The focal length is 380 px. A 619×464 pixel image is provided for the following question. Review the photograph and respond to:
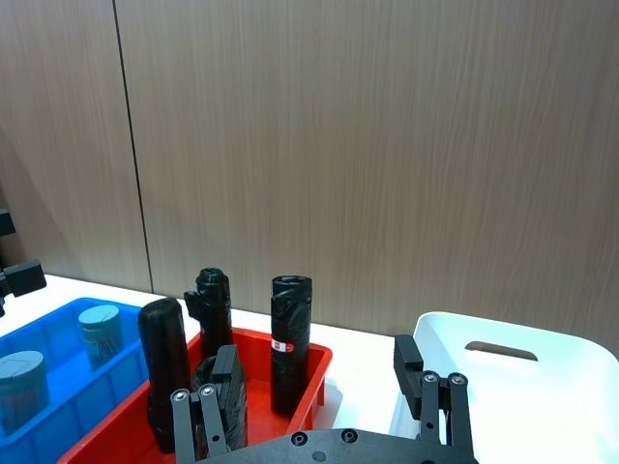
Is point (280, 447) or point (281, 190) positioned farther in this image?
point (281, 190)

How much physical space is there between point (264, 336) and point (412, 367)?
1.184ft

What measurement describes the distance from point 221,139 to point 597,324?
0.61m

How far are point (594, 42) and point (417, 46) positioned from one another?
193mm

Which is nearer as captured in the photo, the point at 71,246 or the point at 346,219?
the point at 346,219

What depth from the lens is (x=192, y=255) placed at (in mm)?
694

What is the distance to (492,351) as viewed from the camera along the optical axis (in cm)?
57.1

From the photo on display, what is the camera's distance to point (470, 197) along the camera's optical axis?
1.703ft

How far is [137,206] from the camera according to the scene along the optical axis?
2.289 ft

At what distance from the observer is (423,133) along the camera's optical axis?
0.51 meters

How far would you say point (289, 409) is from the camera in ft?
1.45

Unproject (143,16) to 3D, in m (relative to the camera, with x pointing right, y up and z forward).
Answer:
(-0.253, 0.334, 0.582)

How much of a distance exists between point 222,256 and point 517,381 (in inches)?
18.84

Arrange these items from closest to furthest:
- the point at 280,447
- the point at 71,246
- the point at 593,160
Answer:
the point at 280,447, the point at 593,160, the point at 71,246

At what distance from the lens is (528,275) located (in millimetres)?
526

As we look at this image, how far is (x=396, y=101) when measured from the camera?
1.678 ft

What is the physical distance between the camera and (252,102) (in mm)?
574

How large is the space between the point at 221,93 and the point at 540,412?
1.977ft

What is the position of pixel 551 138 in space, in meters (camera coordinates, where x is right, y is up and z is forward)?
(0.302, 0.117, 0.468)

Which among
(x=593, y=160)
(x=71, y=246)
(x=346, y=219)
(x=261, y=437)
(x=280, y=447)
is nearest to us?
(x=280, y=447)

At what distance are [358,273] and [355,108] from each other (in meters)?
0.25

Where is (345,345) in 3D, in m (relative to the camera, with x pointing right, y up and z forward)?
(0.060, -0.178, 0.599)

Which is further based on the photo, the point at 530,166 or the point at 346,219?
the point at 346,219
